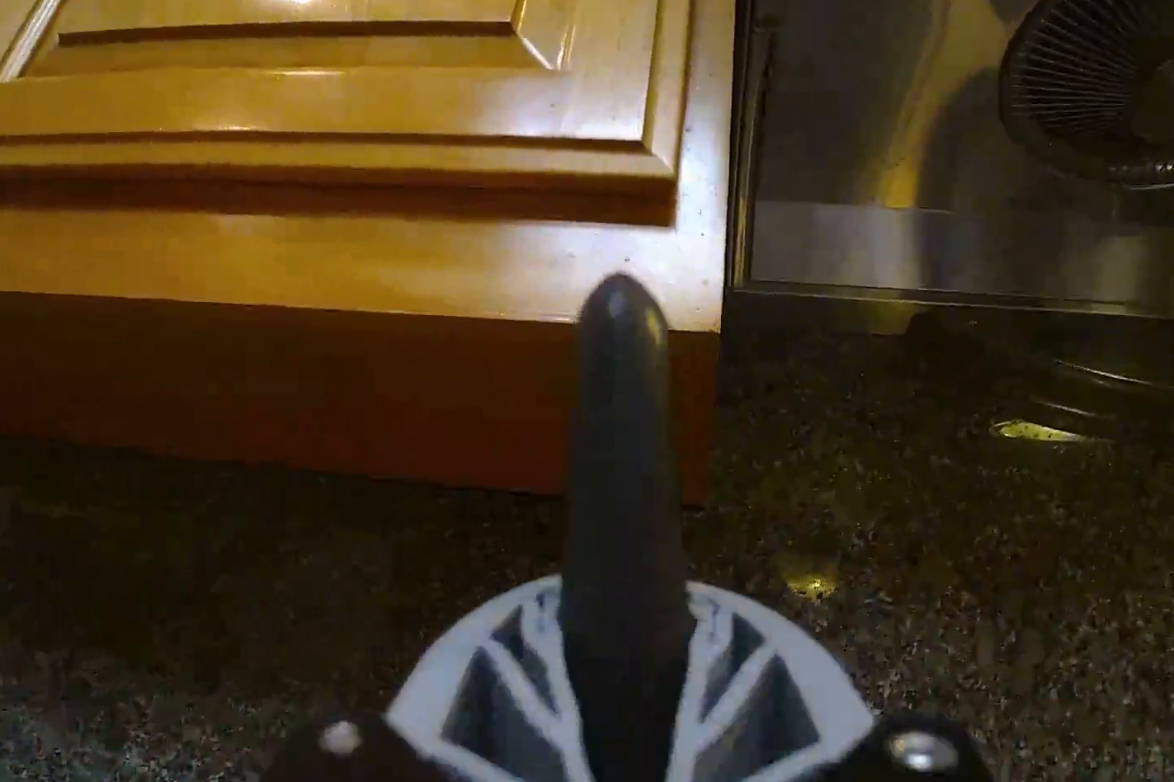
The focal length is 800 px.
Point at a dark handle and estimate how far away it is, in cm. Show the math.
Location: (620, 465)
Edges: (561, 599), (686, 589)
Apparent size = √((686 - 561)² + (599 - 589)²) = 125 px
Real size ≈ 1.6 cm
Distance from the camera = focal length × real size / apparent size = 800 × 1.6 / 125 = 10.2 cm
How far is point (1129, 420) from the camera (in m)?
0.572
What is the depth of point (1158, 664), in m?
0.502
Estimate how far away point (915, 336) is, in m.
0.600
